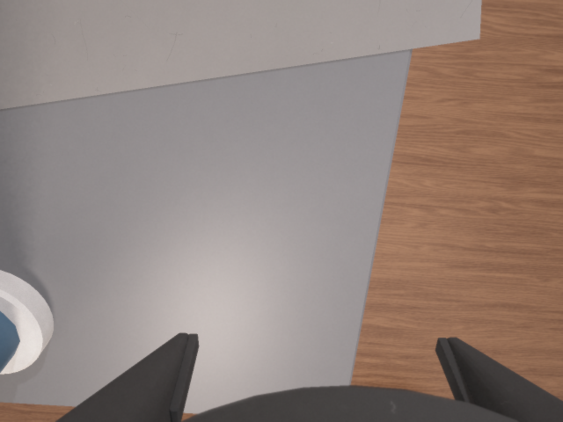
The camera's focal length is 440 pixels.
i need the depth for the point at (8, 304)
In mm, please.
321 mm.
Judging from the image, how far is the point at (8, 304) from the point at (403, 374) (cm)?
137.5 cm.
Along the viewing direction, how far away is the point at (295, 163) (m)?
0.294 m.
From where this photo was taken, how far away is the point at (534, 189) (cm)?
117.2 cm.
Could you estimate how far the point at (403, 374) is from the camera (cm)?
146.2 cm.
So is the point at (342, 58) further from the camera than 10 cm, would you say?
Yes.
